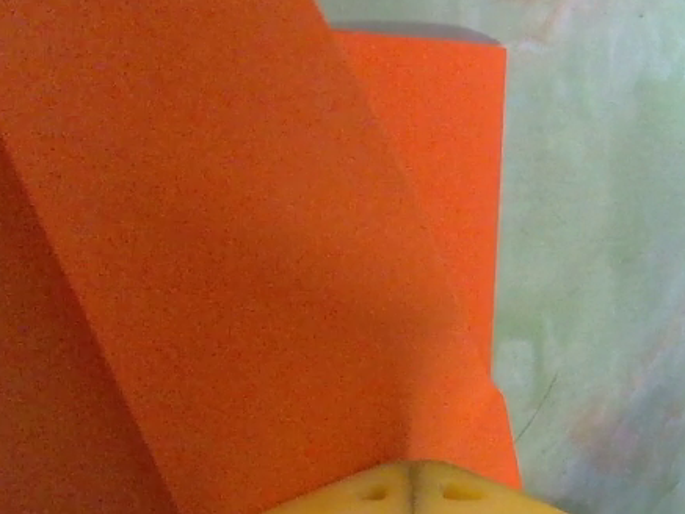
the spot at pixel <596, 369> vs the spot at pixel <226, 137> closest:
The spot at pixel <226, 137>
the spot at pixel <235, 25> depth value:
6.3 centimeters
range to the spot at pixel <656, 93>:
12.9 centimeters
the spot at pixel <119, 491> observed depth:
6.6 centimeters
